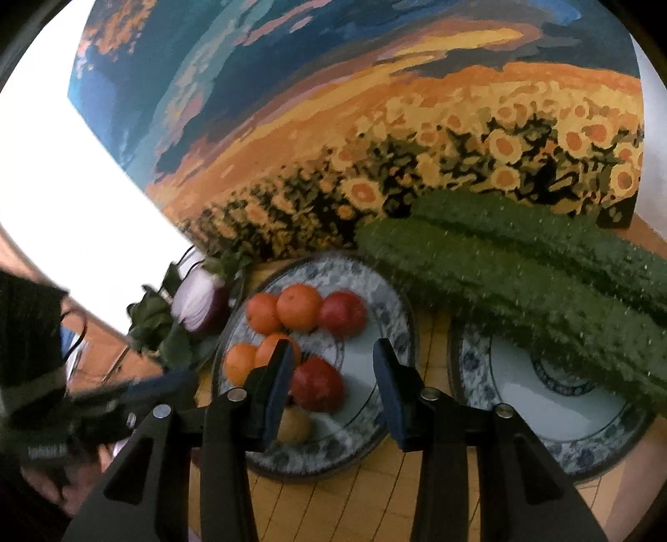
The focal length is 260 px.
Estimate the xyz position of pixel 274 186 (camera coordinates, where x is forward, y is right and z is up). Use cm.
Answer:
(19.5, -4.8, 7.6)

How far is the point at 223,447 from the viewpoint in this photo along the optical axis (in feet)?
0.171

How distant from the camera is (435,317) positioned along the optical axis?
151mm

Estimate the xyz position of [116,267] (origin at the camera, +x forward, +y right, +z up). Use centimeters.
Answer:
(37.9, -43.6, 2.5)

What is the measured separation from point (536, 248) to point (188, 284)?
0.988 feet

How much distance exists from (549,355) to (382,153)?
0.466 feet

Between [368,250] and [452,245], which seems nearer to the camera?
[452,245]

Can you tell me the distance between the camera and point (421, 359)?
14.0 cm

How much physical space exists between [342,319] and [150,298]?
236 mm

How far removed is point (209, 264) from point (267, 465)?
0.204 m

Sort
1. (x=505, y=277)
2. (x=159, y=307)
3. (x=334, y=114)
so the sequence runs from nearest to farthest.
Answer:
1. (x=505, y=277)
2. (x=334, y=114)
3. (x=159, y=307)

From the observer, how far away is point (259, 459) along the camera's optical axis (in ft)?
0.437

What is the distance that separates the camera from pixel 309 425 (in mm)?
135

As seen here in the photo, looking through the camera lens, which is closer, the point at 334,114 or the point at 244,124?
the point at 334,114

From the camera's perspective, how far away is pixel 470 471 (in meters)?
0.088

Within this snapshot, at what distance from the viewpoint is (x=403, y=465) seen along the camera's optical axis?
0.353 ft

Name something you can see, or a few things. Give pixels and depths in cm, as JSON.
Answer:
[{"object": "red fruit", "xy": [316, 383], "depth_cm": 13.0}, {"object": "tan fruit", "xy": [294, 425], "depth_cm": 12.8}]

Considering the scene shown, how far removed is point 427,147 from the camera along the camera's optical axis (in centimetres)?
13.0
